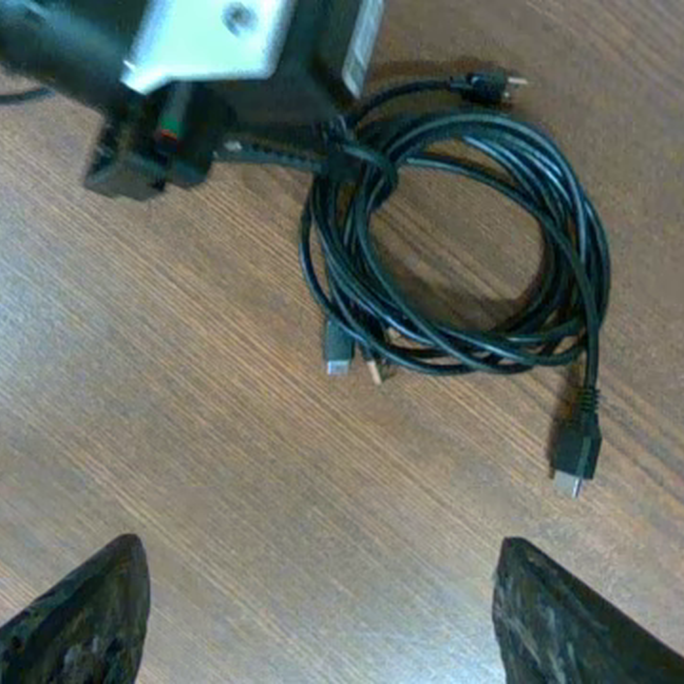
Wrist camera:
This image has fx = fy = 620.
If this photo were rotated 180 degrees, would the black plug near (487, 88) end up left of centre?
yes
If each object's y is its pixel distance from the top edge of the image, which is nearer zero, the black plug near (487, 88) or the small plug near (580, 437)?
the black plug
